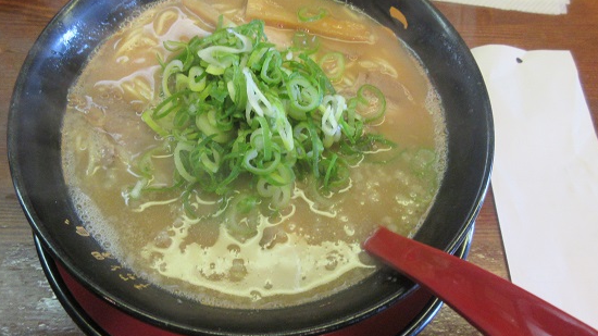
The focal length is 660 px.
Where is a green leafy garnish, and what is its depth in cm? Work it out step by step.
Location: (253, 123)
Endpoints: (145, 121), (380, 119)
Size in pixels = sqrt((380 - 145)^2 + (121 - 119)^2) = 235 px
Physical size: about 10.9 cm
Depth = focal length * physical size / size in pixels = 660 * 10.9 / 235 = 30.6 cm
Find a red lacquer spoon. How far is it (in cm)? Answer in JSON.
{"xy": [508, 319], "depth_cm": 22.3}
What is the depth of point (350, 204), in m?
0.310
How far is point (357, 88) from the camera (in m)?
0.350
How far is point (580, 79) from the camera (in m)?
0.397
